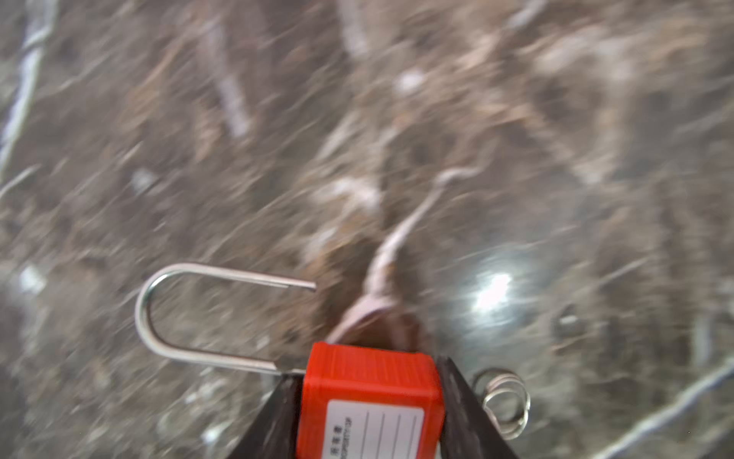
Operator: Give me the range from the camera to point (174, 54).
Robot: The depth is 10.0 cm.
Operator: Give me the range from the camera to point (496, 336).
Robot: The depth is 10.1 cm.
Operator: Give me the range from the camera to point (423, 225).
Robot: The depth is 9.9 cm.
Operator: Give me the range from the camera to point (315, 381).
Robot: The depth is 7.8 cm.
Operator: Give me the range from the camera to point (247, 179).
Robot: The depth is 10.2 cm.
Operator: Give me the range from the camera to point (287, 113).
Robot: The depth is 9.9 cm.
